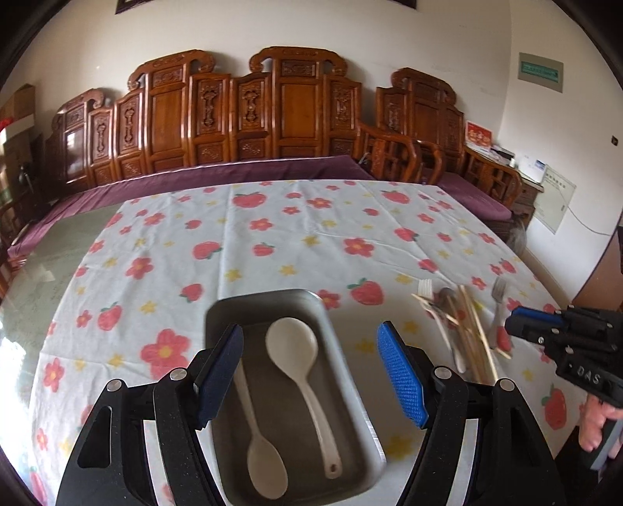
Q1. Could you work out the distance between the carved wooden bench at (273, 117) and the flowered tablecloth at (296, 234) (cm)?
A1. approx 94 cm

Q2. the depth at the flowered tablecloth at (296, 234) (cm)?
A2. Estimated at 43 cm.

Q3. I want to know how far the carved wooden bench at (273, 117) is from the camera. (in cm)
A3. About 104 cm from the camera.

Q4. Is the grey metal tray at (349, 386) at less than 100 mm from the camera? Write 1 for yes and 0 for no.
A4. 0

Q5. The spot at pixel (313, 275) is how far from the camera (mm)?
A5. The spot at pixel (313, 275) sits about 352 mm away.

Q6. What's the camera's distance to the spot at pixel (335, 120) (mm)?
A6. Its depth is about 1117 mm.

